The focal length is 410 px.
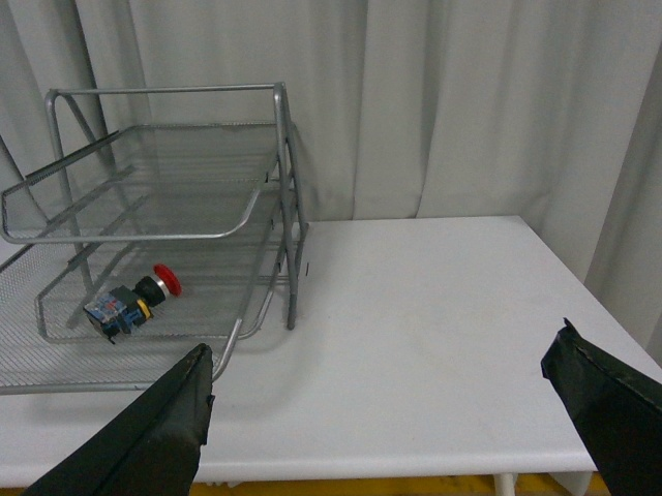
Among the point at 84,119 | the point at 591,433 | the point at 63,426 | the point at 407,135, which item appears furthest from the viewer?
the point at 407,135

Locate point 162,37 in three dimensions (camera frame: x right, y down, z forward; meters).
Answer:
(-0.236, -0.303, 0.573)

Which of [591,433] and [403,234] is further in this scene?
[403,234]

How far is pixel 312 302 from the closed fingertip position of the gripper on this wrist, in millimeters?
445

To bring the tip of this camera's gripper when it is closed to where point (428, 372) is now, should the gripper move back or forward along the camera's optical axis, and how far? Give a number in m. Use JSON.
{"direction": "forward", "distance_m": 0.336}

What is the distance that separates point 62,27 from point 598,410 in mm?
707

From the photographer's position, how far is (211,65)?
1.954ft

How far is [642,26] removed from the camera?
512 millimetres

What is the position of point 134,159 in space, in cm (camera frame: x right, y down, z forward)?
(-29.5, -14.1, 61.5)

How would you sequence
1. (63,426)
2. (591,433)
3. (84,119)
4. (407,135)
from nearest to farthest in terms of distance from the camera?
(591,433), (63,426), (84,119), (407,135)

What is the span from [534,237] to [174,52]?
62.7cm

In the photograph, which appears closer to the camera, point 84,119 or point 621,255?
point 84,119

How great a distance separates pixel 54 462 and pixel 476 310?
472mm

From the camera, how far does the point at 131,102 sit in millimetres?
608

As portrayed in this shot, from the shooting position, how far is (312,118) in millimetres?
636

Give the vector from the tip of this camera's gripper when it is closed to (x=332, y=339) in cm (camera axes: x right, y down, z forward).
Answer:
(-0.6, 7.9, 38.2)

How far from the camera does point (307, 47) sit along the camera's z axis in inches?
22.84

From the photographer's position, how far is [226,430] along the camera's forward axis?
14.96 inches

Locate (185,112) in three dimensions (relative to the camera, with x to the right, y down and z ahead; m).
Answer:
(-0.220, -0.213, 0.619)

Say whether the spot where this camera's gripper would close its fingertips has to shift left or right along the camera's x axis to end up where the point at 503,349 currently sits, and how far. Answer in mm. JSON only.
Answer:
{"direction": "right", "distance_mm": 186}

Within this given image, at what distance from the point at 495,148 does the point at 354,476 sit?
1.753 feet

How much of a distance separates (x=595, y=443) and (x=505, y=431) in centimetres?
32.9

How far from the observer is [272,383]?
0.43m

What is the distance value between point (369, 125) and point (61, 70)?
44.4 centimetres

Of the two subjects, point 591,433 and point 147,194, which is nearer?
point 591,433

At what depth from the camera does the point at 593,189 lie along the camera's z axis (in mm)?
625

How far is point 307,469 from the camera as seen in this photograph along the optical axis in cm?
34.8
